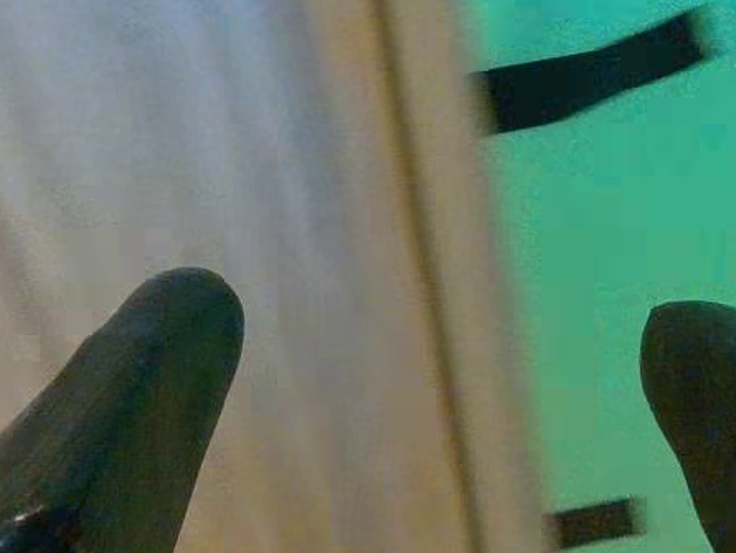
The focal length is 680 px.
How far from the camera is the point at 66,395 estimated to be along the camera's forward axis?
0.067 meters

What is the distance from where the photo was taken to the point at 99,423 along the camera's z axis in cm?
6.4

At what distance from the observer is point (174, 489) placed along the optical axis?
0.078 meters

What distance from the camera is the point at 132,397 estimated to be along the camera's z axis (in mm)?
68

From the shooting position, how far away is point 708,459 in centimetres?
8.3

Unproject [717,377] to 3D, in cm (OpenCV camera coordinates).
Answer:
(4.3, 1.2, 8.1)

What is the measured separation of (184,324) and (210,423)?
0.74 inches

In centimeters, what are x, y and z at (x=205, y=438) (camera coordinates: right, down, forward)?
(-2.2, 2.2, 9.1)

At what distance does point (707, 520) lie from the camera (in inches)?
3.32

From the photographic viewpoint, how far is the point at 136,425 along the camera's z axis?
2.67 inches

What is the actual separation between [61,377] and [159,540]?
2.1 cm

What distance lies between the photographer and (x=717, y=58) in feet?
0.643

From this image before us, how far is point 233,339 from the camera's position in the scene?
101 mm

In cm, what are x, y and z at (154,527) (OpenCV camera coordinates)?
(-2.3, 2.7, 7.3)
